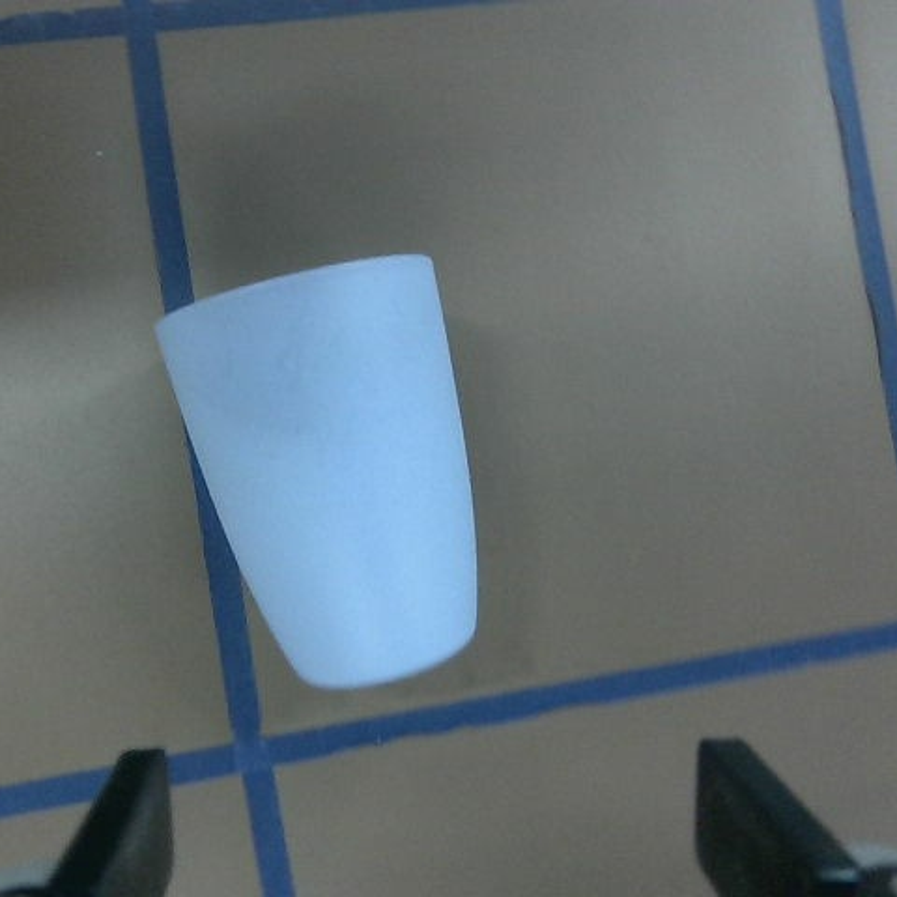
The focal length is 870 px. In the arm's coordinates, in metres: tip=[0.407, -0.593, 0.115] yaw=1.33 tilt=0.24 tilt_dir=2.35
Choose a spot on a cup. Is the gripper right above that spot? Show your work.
Cup: pixel (311, 374)
Going straight down, the gripper lands at: (355, 668)
Gap right in the picture ≈ -0.018 m
Gap up in the picture ≈ 0.082 m
Picture right, in the arm's axes = (cos(yaw), sin(yaw)) = (cos(1.33), sin(1.33)) = (0.238, 0.971)
Picture up, in the arm's axes = (-sin(yaw), cos(yaw)) = (-0.971, 0.238)
Move = gap right × picture right + gap up × picture up = -0.018 × (0.238, 0.971) + 0.082 × (-0.971, 0.238) = (-0.084, 0.002) m
New position = tip + move = (0.407, -0.593) + (-0.084, 0.002) = (0.323, -0.591) m
Distance to move = √((-0.084)² + 0.002²) = 0.084 m
Lined up (within 0.02 m)? 0.084 ≥ 0.02, so no
